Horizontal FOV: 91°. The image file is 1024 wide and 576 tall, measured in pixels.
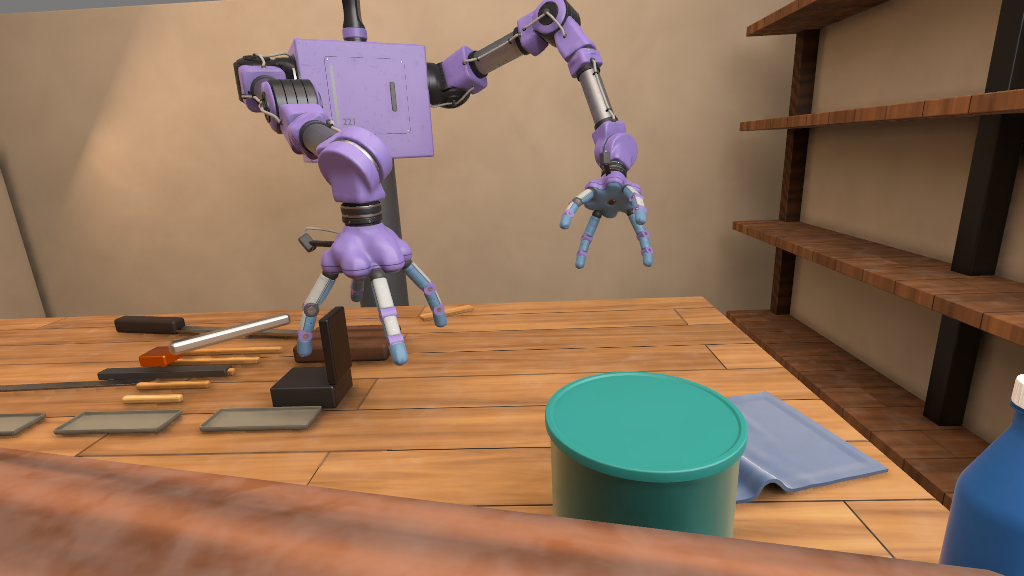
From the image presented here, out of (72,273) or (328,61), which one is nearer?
(328,61)

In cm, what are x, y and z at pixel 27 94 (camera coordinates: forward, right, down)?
(232.3, -222.7, -88.9)

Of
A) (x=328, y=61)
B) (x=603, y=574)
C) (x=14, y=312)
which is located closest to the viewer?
(x=603, y=574)

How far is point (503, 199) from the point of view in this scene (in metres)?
2.376

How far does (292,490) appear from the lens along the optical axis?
325 mm

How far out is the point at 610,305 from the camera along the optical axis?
1219mm

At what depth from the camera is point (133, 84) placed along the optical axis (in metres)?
2.295

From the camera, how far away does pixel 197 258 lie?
2.506 meters

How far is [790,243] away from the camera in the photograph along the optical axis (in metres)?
1.672

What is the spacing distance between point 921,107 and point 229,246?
105.22 inches

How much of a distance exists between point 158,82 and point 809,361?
2921 mm

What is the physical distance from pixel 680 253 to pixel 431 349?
1738 mm

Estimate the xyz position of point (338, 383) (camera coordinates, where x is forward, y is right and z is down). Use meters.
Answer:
(0.788, -0.271, 0.149)

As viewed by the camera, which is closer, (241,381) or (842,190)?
(241,381)

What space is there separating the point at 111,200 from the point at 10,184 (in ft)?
1.609

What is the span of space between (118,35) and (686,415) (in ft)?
9.492

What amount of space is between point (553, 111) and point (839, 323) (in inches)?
56.04

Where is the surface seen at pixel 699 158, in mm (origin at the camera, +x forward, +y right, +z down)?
(2296, 852, -588)

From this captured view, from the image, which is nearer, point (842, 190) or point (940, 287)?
point (940, 287)

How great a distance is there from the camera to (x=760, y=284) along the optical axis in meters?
2.443

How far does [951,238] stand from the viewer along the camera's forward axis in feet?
4.325

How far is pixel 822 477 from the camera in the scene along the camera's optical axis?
566 millimetres

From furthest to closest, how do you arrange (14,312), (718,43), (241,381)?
(14,312), (718,43), (241,381)
